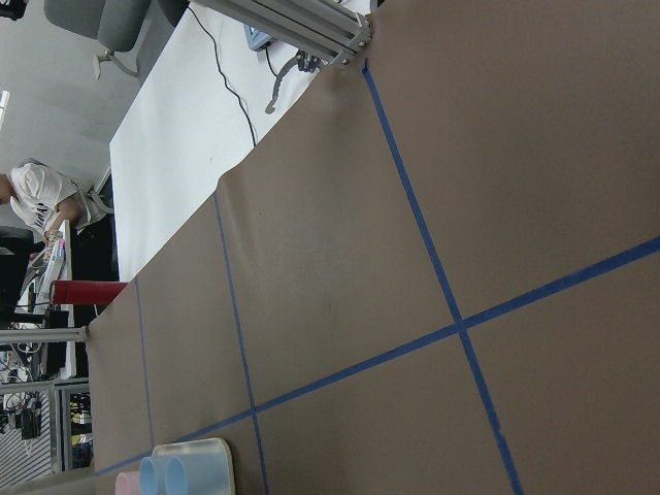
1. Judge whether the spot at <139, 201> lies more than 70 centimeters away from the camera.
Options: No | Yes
Yes
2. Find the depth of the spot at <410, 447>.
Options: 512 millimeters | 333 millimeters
512 millimeters
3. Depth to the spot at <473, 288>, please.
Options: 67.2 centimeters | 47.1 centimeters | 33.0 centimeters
47.1 centimeters
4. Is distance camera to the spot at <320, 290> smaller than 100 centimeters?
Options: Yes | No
Yes
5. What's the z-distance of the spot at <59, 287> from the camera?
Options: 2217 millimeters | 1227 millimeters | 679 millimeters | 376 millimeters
1227 millimeters
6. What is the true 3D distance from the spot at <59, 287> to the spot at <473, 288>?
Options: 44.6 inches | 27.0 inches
44.6 inches
